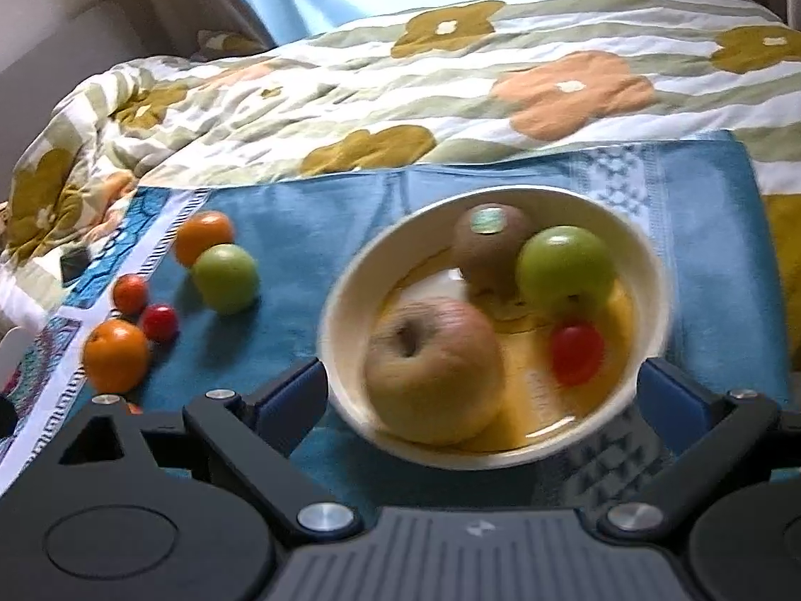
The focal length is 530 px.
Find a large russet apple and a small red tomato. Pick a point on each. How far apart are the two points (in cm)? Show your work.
Large russet apple: pixel (434, 370), depth: about 22.8 cm
Small red tomato: pixel (576, 351), depth: about 26.6 cm
Offset in the image plane: about 7.0 cm
Depth offset = 26.6 - 22.8 = 3.8 cm
Distance = sqrt(offset in the image plane^2 + depth offset^2) = sqrt(7.0^2 + 3.8^2) = 8.0 cm
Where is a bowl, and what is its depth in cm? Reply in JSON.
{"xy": [344, 299], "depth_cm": 32.4}
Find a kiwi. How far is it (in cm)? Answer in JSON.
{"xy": [488, 245], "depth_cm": 31.8}
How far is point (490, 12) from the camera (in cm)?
120.0
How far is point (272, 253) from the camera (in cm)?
42.6
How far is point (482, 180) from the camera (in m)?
0.44
